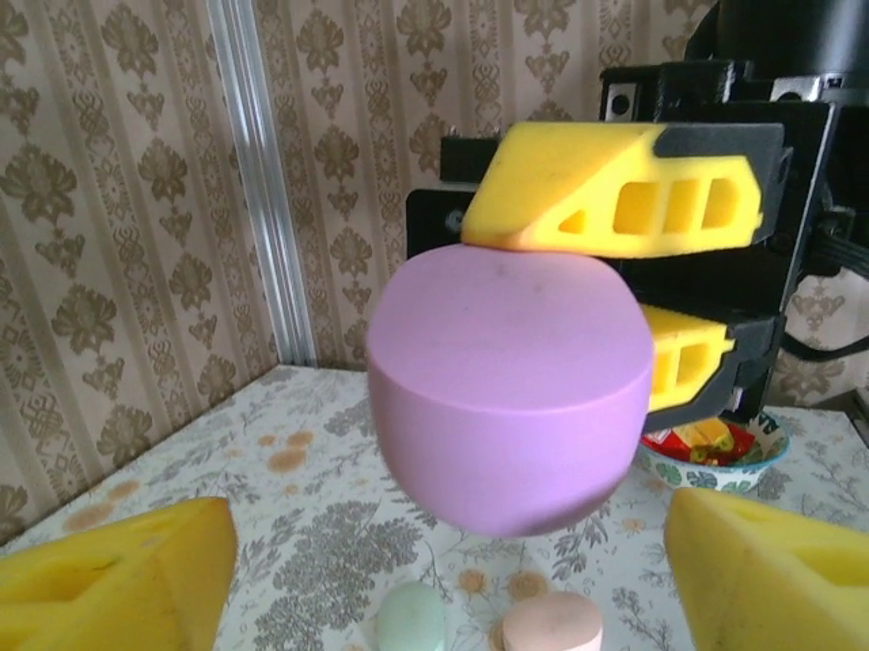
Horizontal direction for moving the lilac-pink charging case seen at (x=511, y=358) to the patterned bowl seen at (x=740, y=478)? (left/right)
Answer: right
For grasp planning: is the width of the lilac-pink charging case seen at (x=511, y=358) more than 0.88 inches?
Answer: yes
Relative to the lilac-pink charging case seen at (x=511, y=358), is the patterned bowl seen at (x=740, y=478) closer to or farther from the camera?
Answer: farther
